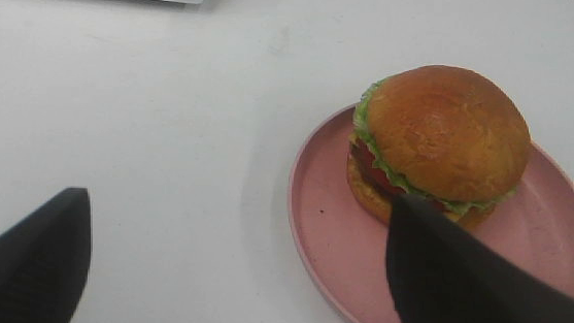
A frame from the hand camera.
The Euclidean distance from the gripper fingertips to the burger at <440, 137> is 20.7cm.
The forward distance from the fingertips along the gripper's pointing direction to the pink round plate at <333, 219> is 21.3cm.
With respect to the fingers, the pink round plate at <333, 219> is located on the right.
